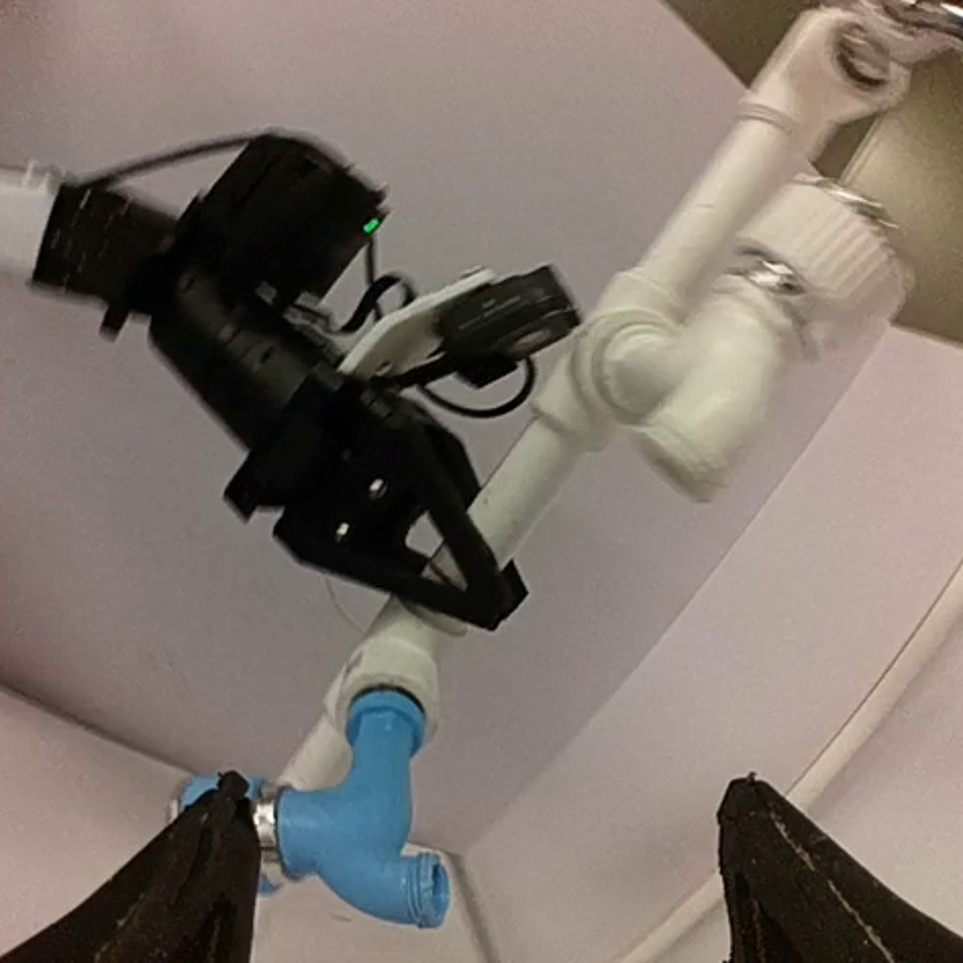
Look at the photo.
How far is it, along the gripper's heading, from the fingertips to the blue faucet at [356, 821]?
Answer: 5 centimeters along the approach axis.
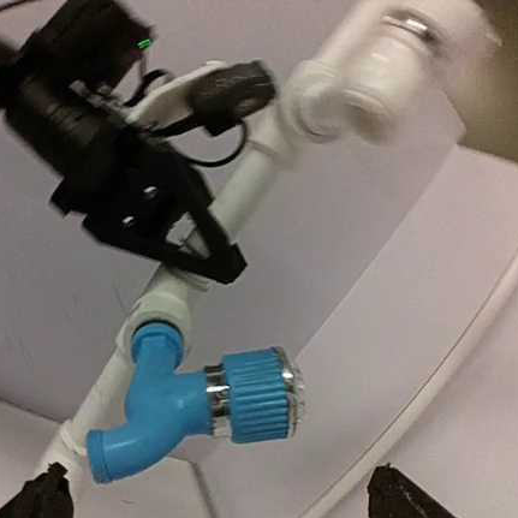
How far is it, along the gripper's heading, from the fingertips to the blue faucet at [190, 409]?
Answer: 5 centimeters along the approach axis.
